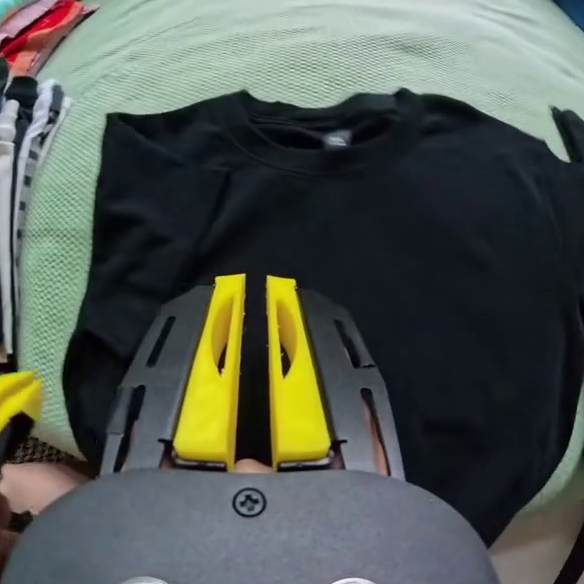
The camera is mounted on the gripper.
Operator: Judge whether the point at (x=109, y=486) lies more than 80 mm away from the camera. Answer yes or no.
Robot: No.
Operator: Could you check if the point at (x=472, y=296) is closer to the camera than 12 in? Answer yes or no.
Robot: Yes.
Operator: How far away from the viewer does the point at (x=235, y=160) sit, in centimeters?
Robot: 21.5
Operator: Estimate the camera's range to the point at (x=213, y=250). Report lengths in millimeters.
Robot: 199
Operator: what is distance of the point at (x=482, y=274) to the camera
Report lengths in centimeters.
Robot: 18.1
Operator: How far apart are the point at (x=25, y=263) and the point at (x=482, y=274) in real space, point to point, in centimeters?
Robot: 43.4
